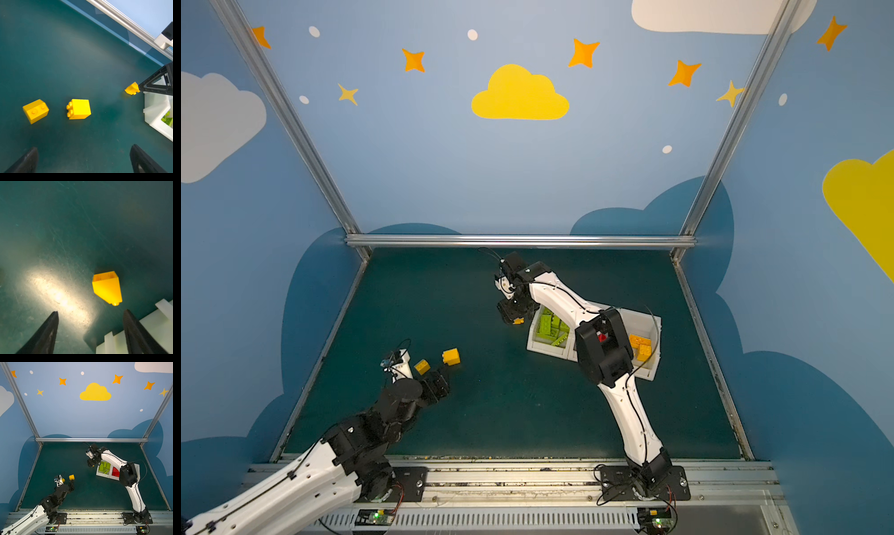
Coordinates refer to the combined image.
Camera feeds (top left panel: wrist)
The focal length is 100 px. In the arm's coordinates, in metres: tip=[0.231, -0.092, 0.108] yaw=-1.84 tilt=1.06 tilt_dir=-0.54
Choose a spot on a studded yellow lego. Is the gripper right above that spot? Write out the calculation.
Studded yellow lego: pixel (78, 109)
Spot straight below the gripper: (57, 153)
Gap right in the picture ~ 0.026 m
Gap up in the picture ~ 0.070 m
Picture right, in the arm's axes = (cos(yaw), sin(yaw)) = (cos(-1.84), sin(-1.84)) = (-0.266, -0.964)
Picture up, in the arm's axes = (-sin(yaw), cos(yaw)) = (0.964, -0.266)
Move = gap right * picture right + gap up * picture up = 0.026 * (-0.266, -0.964) + 0.070 * (0.964, -0.266) = (0.061, -0.044) m
New position = tip + move = (0.231, -0.092) + (0.061, -0.044) = (0.292, -0.136) m
Distance to move = sqrt(0.061**2 + (-0.044)**2) = 0.075 m
Lined up (within 0.02 m)? 0.075 >= 0.02, so no
